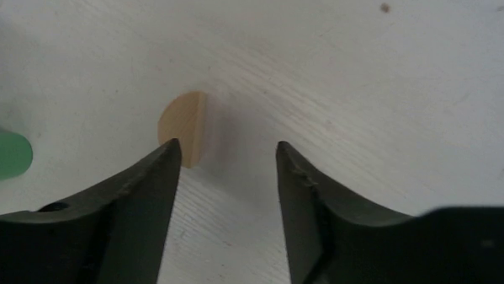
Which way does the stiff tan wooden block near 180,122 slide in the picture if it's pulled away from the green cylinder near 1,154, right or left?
right
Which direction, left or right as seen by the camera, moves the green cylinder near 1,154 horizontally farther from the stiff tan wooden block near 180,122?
left
